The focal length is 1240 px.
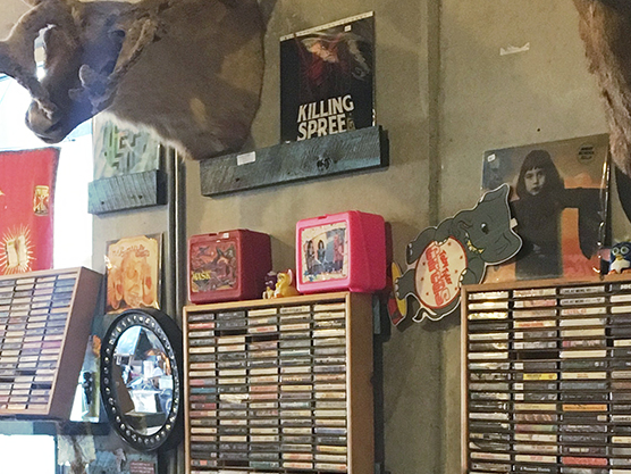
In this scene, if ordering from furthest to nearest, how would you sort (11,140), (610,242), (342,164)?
1. (11,140)
2. (342,164)
3. (610,242)

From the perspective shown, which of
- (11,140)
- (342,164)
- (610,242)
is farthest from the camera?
(11,140)

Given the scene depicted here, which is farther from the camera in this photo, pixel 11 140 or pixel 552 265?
pixel 11 140

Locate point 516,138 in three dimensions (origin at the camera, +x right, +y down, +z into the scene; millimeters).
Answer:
(559, -275, 3538)

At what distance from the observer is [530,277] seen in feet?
11.3

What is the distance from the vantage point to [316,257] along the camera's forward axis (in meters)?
3.78

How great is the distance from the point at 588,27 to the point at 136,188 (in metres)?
2.05

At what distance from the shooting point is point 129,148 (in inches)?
183

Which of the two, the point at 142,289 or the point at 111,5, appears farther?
the point at 142,289

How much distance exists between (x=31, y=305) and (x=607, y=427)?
96.9 inches

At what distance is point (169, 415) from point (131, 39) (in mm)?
1331

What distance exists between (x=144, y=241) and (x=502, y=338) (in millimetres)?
1675

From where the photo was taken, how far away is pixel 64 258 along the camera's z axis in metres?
5.11

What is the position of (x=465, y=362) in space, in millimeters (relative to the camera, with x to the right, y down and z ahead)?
(404, 338, 3389)

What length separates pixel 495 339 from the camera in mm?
3344

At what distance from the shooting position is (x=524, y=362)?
328cm

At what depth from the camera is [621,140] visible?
314 centimetres

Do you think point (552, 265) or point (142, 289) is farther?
point (142, 289)

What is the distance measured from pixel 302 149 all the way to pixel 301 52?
0.32 m

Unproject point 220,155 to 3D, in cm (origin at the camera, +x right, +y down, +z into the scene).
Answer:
(-33, -28, 428)

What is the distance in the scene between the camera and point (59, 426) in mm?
4447

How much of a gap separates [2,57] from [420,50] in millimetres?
1249

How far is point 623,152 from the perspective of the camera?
3150 millimetres
